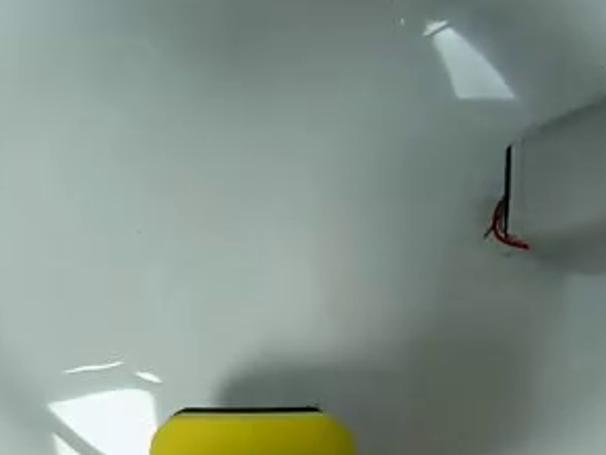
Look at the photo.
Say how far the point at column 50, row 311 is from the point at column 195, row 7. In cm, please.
14.7 cm
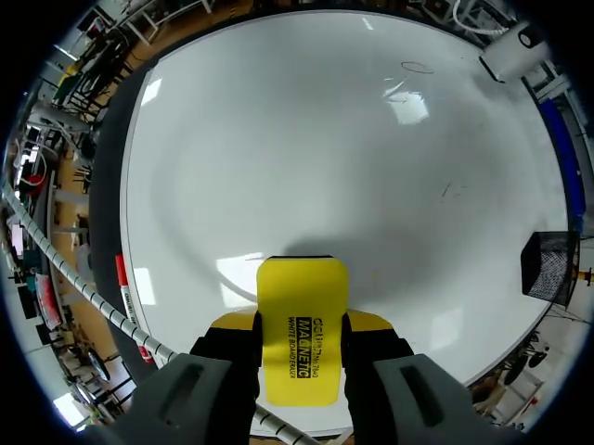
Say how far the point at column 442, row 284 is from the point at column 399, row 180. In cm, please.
10.1 cm
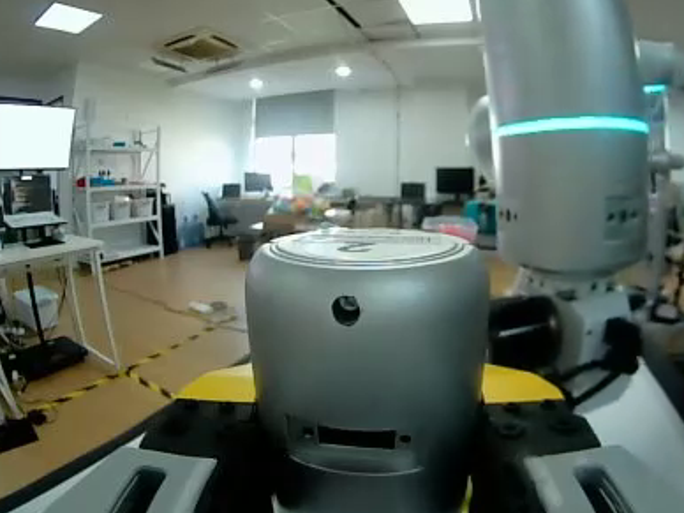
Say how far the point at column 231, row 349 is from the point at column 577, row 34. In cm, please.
238.7 cm
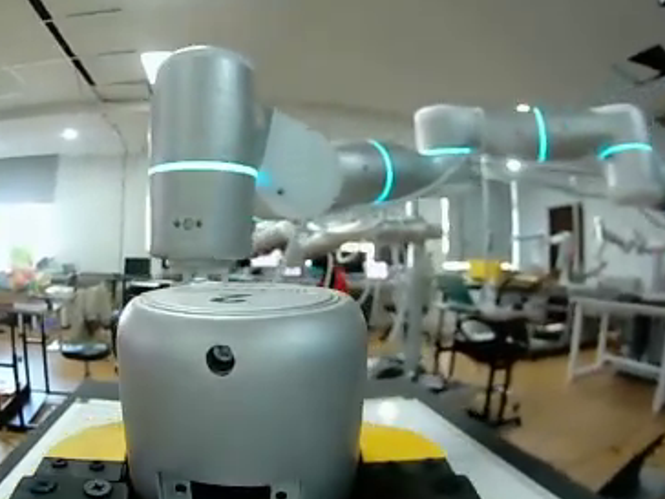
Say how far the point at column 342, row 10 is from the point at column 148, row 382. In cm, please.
273.3 cm
